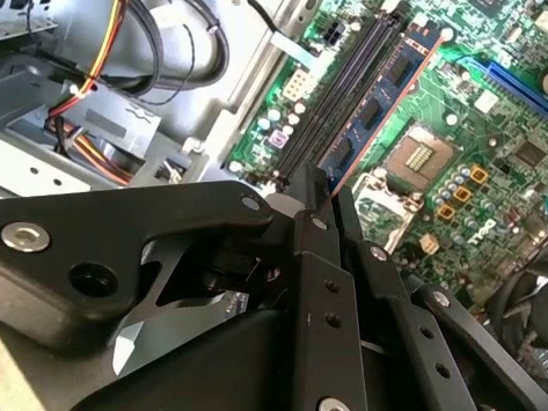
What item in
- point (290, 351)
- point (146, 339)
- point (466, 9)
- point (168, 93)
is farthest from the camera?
point (168, 93)

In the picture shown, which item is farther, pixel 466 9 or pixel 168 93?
pixel 168 93

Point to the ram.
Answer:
(382, 94)

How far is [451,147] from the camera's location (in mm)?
325

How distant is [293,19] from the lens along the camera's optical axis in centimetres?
30.7

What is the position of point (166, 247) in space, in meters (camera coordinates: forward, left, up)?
(0.091, 0.021, -0.008)

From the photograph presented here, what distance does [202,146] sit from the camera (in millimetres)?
348

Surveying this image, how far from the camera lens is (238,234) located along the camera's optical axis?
0.347ft

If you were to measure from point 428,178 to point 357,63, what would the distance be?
103 millimetres

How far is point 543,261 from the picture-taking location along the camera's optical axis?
302 millimetres

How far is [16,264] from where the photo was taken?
65 mm

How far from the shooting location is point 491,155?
0.328 m

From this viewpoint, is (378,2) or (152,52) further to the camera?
(152,52)

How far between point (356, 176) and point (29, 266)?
29.5 cm

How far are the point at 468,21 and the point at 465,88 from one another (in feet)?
0.142

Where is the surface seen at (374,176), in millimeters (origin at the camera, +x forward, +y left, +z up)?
(340, -76, 22)

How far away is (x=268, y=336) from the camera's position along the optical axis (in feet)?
0.267

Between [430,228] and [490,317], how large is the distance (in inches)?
3.18
